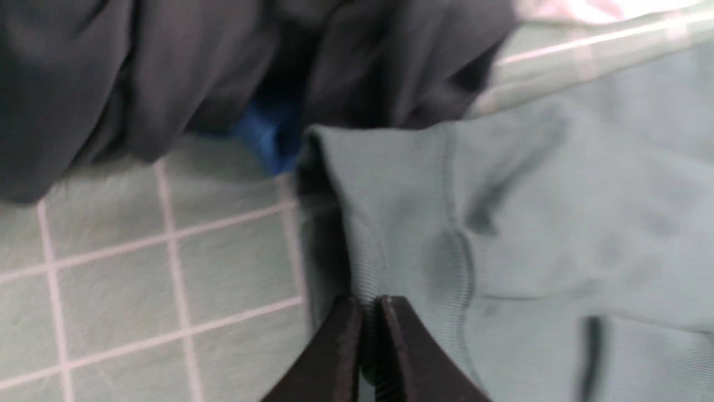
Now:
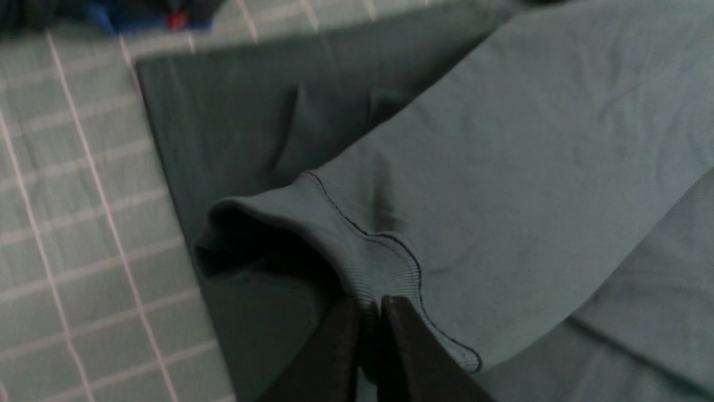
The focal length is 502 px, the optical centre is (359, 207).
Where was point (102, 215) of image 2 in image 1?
out of view
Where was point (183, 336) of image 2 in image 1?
out of view
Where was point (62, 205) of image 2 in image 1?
out of view
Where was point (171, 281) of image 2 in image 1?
out of view
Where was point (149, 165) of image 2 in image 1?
hidden
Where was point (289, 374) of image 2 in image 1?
on the gripper
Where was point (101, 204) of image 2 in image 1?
out of view
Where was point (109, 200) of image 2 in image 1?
out of view
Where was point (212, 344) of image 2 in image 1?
out of view
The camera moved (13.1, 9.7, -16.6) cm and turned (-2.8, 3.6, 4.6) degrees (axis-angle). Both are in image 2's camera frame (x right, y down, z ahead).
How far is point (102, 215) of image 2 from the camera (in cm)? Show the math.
Same point in image 1: out of view, so can't triangulate
Depth by eye ≈ 36.2 cm
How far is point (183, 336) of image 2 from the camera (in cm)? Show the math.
Same point in image 1: out of view, so can't triangulate
Depth by eye ≈ 34.6 cm
